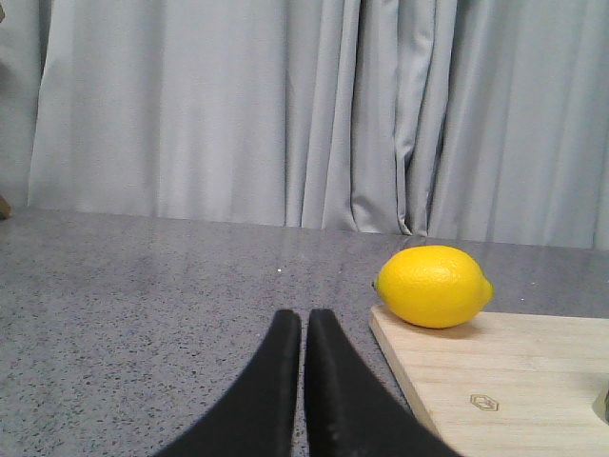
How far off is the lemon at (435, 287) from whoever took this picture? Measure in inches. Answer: 14.0 inches
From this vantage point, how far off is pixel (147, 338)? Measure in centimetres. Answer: 36.0 centimetres
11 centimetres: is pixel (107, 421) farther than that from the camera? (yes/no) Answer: yes
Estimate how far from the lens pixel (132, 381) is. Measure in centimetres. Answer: 30.7 centimetres
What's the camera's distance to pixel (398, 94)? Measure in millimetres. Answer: 681 millimetres
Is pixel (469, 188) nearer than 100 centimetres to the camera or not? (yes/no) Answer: yes
